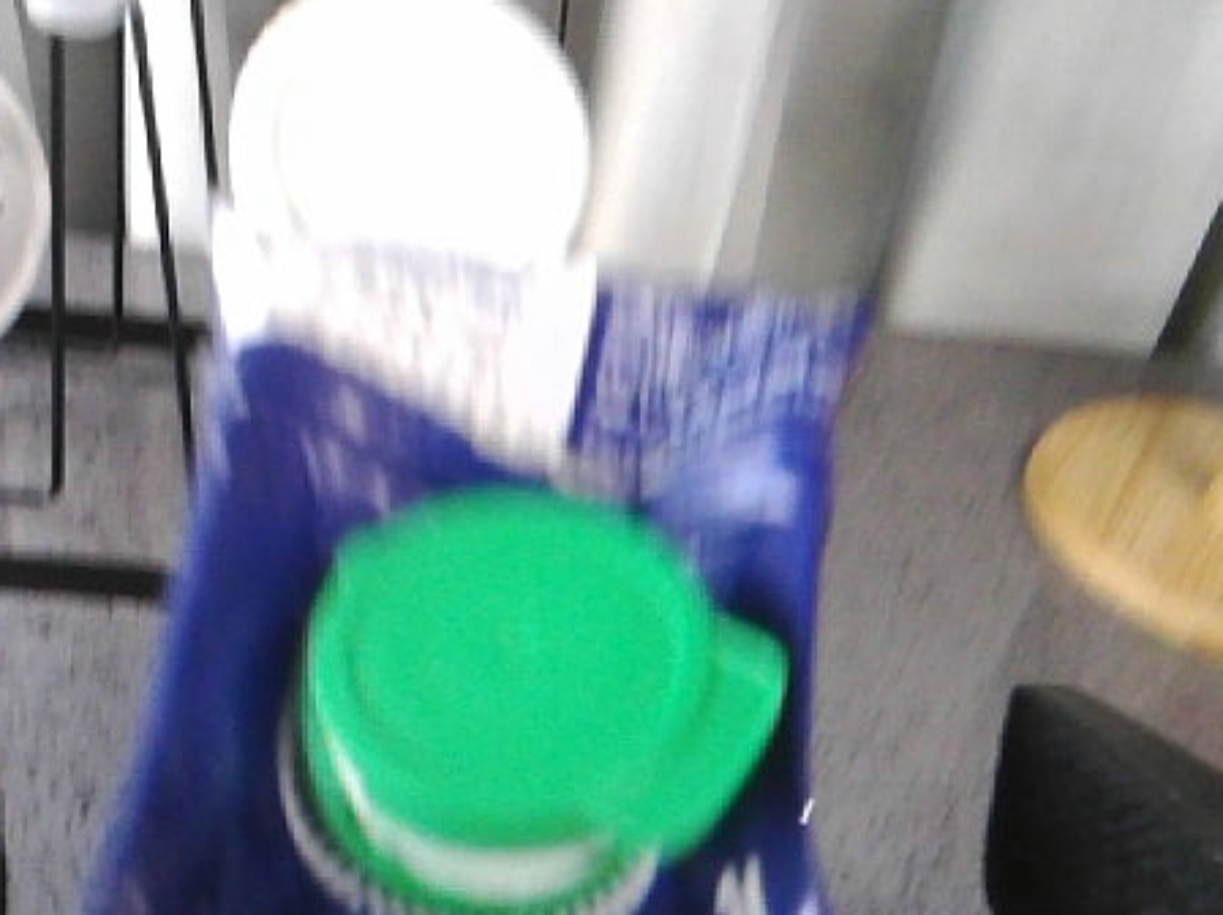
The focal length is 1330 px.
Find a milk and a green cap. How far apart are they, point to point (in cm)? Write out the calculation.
Milk: at (507, 758), depth ≈ 9.5 cm
Green cap: at (524, 703), depth ≈ 9.8 cm
Offset in the image plane ≈ 0.4 cm
Depth offset = 9.8 - 9.5 = 0.3 cm
Straight-line distance = √(offset in the image plane² + depth offset²) = √(0.4² + 0.3²) = 0.5 cm
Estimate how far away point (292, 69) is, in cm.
27.2
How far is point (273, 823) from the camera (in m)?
0.10
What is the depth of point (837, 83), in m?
0.49
